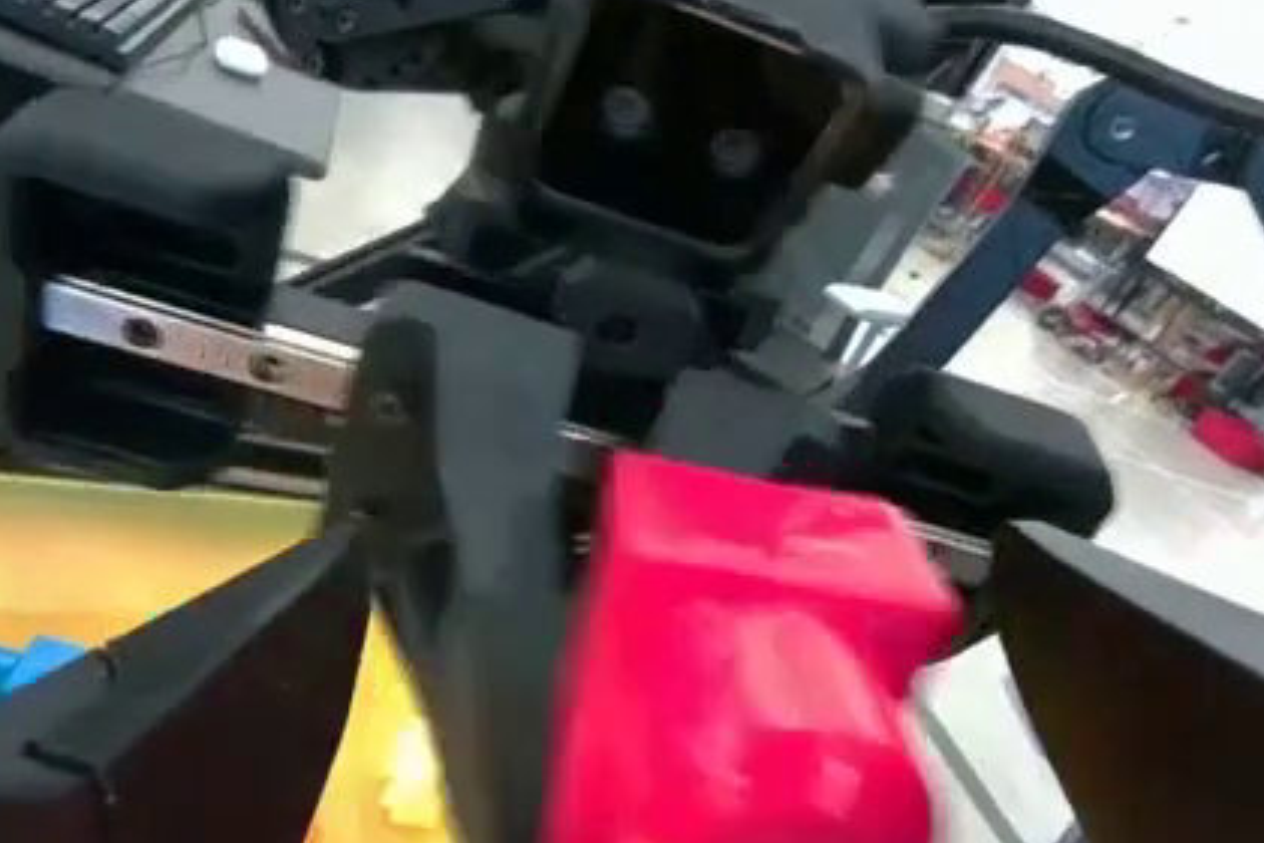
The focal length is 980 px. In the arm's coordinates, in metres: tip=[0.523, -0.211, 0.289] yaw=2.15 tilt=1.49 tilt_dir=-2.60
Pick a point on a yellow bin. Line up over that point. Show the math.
Yellow bin: pixel (22, 591)
Going straight down, the gripper lands at: (688, 560)
Error right in the picture ≈ -0.153 m
Error up in the picture ≈ 0.256 m (as if seen from straight overhead; perspective puts the point's pixel below the landing spot)
Picture right, in the arm's axes = (cos(yaw), sin(yaw)) = (cos(2.15), sin(2.15)) = (-0.547, 0.837)
Picture up, in the arm's axes = (-sin(yaw), cos(yaw)) = (-0.837, -0.547)
Move = error right × picture right + error up × picture up = -0.153 × (-0.547, 0.837) + 0.256 × (-0.837, -0.547) = (-0.131, -0.268) m
New position = tip + move = (0.523, -0.211) + (-0.131, -0.268) = (0.392, -0.479) m
Distance to move = √((-0.131)² + (-0.268)²) = 0.298 m
Lined up to begin with (within 0.02 m)? 0.298 ≥ 0.02, so no
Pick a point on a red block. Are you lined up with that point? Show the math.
Red block: pixel (747, 690)
Going straight down, the gripper lands at: (688, 560)
Error right in the picture ≈ -0.002 m
Error up in the picture ≈ -0.030 m
Picture right, in the arm's axes = (cos(yaw), sin(yaw)) = (cos(2.15), sin(2.15)) = (-0.547, 0.837)
Picture up, in the arm's axes = (-sin(yaw), cos(yaw)) = (-0.837, -0.547)
Move = error right × picture right + error up × picture up = -0.002 × (-0.547, 0.837) + (-0.030) × (-0.837, -0.547) = (0.026, 0.015) m
New position = tip + move = (0.523, -0.211) + (0.026, 0.015) = (0.549, -0.196) m
Distance to move = √(0.026² + 0.015²) = 0.030 m
Lined up (within 0.02 m)? 0.030 ≥ 0.02, so no
